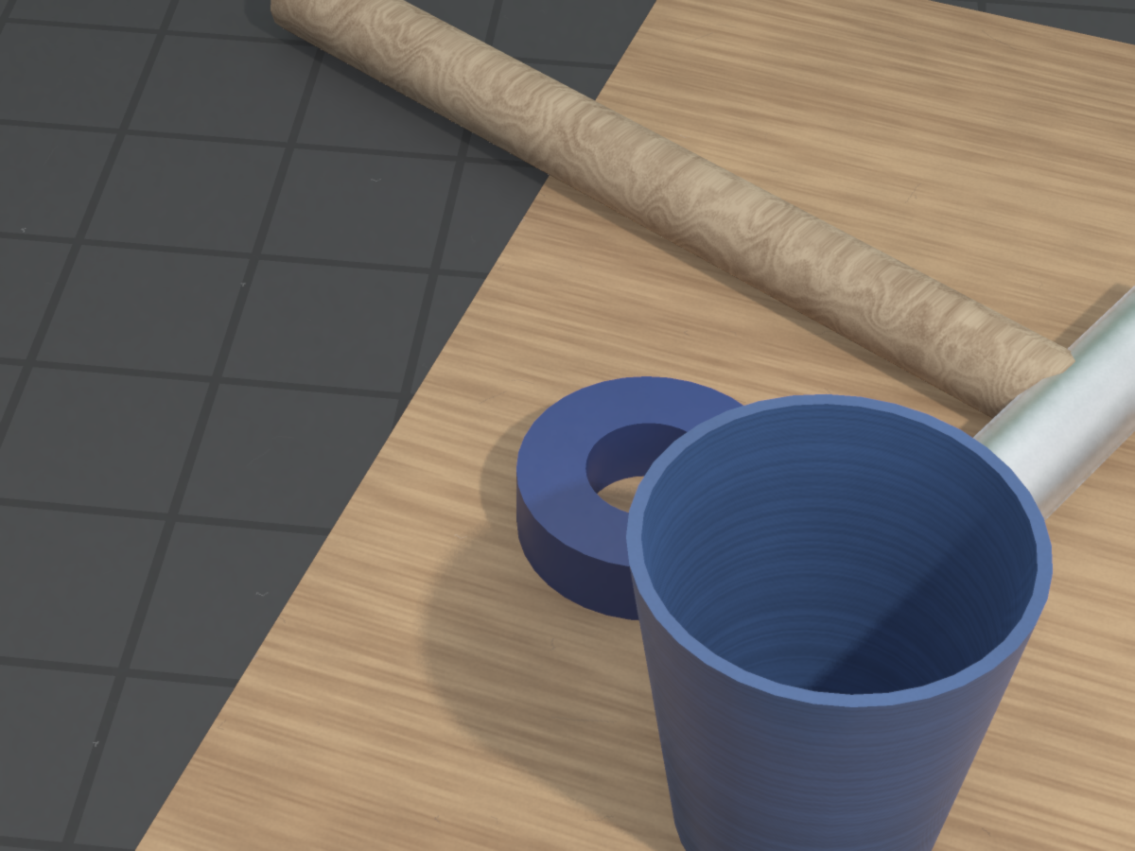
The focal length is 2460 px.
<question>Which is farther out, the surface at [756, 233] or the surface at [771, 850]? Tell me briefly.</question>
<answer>The surface at [756, 233], I'd say.</answer>
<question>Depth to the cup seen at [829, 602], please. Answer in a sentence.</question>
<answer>It's roughly 0.551 m from the lens.</answer>
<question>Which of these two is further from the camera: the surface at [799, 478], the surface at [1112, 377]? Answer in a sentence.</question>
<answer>The surface at [1112, 377] sits farther back.</answer>
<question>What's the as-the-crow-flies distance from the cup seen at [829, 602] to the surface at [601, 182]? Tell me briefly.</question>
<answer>About 0.181 m, straight-line.</answer>
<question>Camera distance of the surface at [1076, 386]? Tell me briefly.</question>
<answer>Depth: 0.615 m.</answer>
